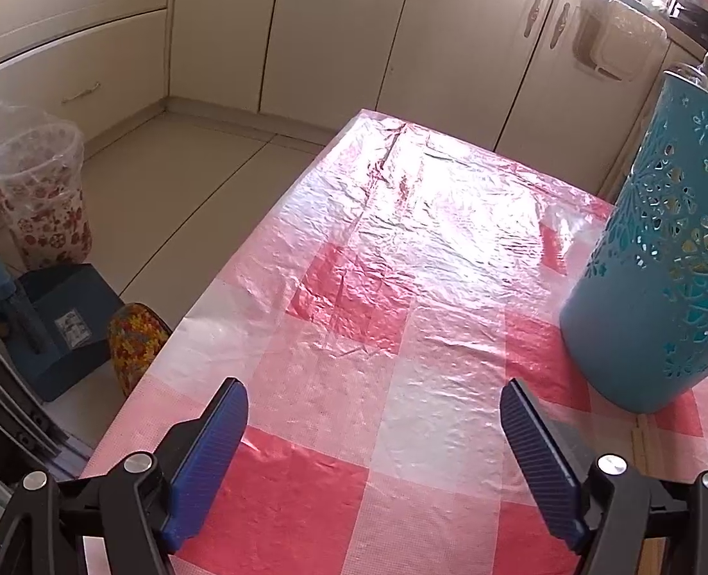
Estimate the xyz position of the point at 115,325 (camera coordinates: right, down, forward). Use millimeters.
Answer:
(-357, 58, 510)

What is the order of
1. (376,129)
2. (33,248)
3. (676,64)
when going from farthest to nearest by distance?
(676,64) > (33,248) > (376,129)

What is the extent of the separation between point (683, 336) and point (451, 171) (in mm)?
228

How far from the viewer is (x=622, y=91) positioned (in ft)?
2.681

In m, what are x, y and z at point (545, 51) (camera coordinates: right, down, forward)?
(0.506, -0.631, 0.826)

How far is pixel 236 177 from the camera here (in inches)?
40.30

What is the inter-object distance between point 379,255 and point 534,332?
98mm

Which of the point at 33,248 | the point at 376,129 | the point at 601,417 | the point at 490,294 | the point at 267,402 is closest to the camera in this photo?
the point at 267,402

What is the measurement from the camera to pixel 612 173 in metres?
0.984

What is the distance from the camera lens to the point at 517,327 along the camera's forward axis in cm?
20.5

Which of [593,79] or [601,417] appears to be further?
[593,79]

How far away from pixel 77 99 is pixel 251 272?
1040 millimetres

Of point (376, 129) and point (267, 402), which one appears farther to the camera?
point (376, 129)

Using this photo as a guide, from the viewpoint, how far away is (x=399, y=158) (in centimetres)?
30.5

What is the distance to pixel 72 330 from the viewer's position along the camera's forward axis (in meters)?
0.574

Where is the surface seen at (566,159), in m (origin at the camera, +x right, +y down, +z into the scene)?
(0.634, -0.381, 1.014)

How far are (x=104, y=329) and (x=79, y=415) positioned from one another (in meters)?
0.165

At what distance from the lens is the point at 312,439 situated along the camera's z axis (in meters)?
0.138

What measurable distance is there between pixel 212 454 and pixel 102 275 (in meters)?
0.790

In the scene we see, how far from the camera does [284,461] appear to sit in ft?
0.421

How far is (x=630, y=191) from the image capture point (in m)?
0.158

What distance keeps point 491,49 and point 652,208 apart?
0.976 meters

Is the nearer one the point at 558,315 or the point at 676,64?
the point at 558,315
